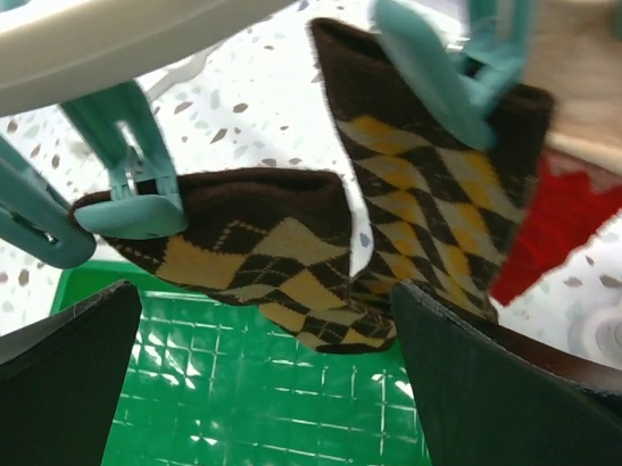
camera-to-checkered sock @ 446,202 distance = 15.5 cm.
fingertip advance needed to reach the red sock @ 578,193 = 5.3 cm.
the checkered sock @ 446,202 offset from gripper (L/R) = Right: 6.4 cm.
